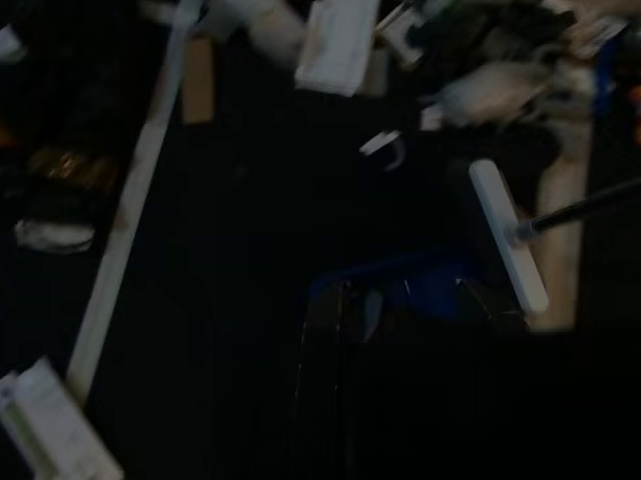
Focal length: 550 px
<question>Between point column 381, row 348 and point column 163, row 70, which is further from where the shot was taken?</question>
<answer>Point column 163, row 70.</answer>
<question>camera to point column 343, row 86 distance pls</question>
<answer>685mm.</answer>
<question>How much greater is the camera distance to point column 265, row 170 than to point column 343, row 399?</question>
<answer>574mm.</answer>
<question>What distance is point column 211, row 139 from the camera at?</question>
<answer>687mm.</answer>
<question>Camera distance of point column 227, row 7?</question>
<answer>654mm.</answer>
